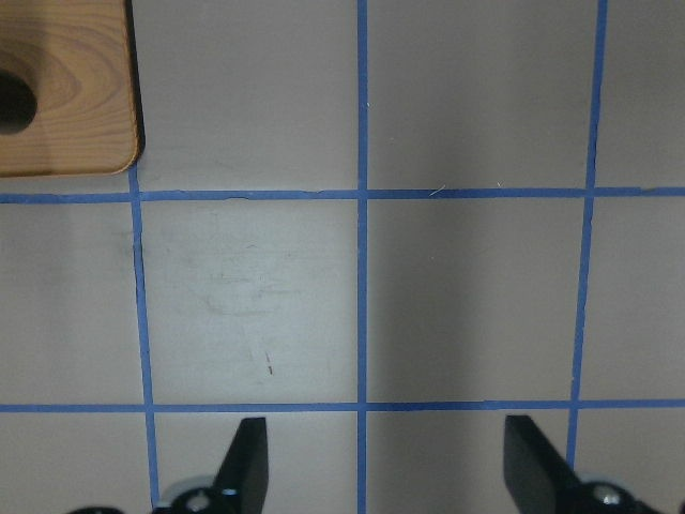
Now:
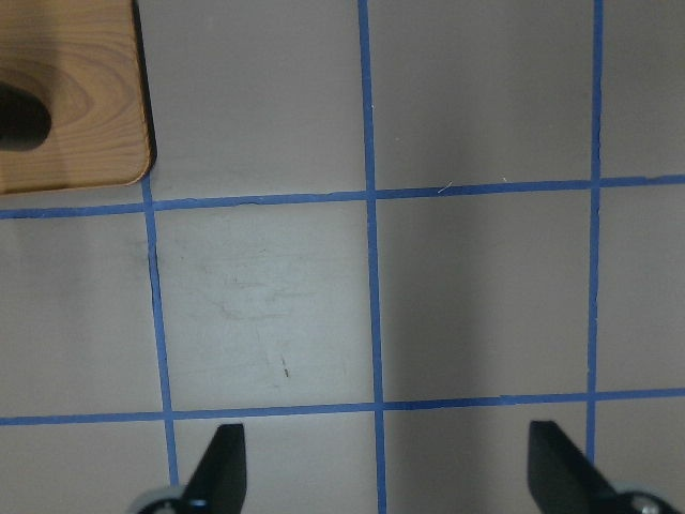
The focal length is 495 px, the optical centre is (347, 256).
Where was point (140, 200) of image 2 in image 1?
[127, 190]
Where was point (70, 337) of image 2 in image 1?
[51, 326]
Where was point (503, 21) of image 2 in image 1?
[505, 23]
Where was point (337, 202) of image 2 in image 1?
[328, 200]
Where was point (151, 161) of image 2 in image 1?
[139, 150]
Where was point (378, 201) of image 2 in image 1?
[369, 201]
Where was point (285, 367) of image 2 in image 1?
[269, 364]
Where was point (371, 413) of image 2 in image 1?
[354, 413]
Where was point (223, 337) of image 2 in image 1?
[207, 332]
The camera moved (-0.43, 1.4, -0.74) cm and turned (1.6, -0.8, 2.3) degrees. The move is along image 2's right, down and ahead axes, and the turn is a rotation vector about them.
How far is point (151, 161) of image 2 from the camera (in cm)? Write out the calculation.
Same point in image 1: (139, 150)
Lens distortion: small
Without the rotation = (139, 150) rotated by (-1.6, 0.8, -2.3) degrees = (144, 173)
Shift in y = 173 − 161 = 12 px
Pixels from centre = 173 − 256 = -83 px
Depth = (focal length × move down − pixels from centre × move ahead) / shift = (495 × 1.4 − (-83) × (-0.74)) / 12 = (693 − 61.42) / 12 = 631.58 / 12 = 52.6 cm
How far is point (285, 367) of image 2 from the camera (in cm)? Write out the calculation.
Same point in image 1: (269, 364)
Lens distortion: small
Without the rotation = (269, 364) rotated by (-1.6, 0.8, -2.3) degrees = (280, 381)
Shift in y = 381 − 367 = 14 px
Pixels from centre = 381 − 256 = 125 px
Depth = (focal length × move down − pixels from centre × move ahead) / shift = (495 × 1.4 − 125 × (-0.74)) / 14 = (693 − (-92.5)) / 14 = 785.5 / 14 = 56.1 cm
